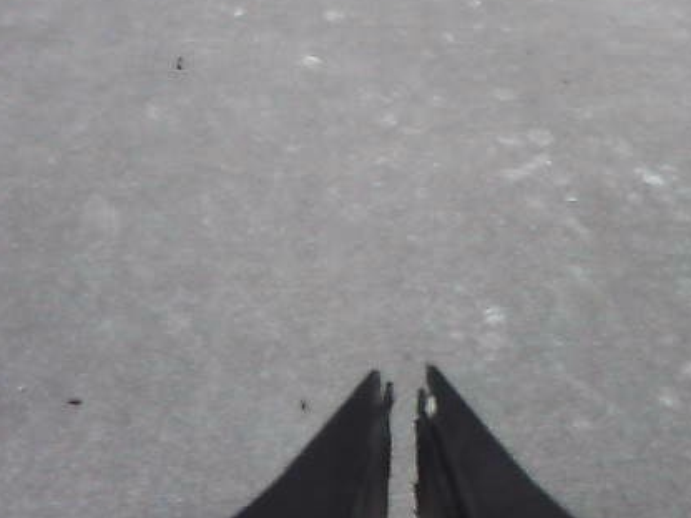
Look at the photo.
(1) Camera distance of the spot at (19, 283)?
Solution: I'd say 30.0 cm.
(2) Give me the depth of the spot at (15, 87).
Solution: Around 41.5 cm.
(3) the spot at (688, 288) vs the spot at (259, 7), which is further away
Solution: The spot at (259, 7), I'd say.
